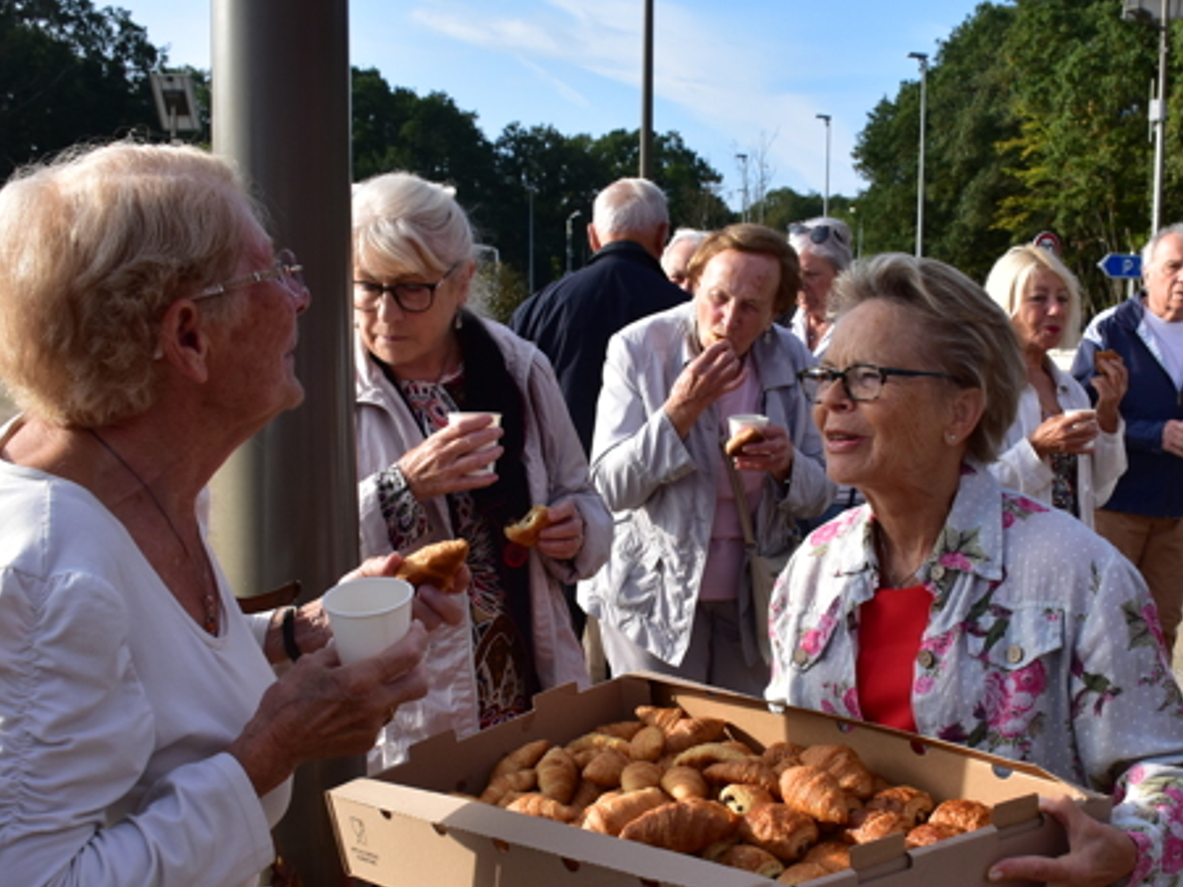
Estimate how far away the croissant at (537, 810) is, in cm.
190.0
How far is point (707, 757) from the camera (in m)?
2.08
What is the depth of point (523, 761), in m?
2.16
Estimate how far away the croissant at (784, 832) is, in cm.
182.3
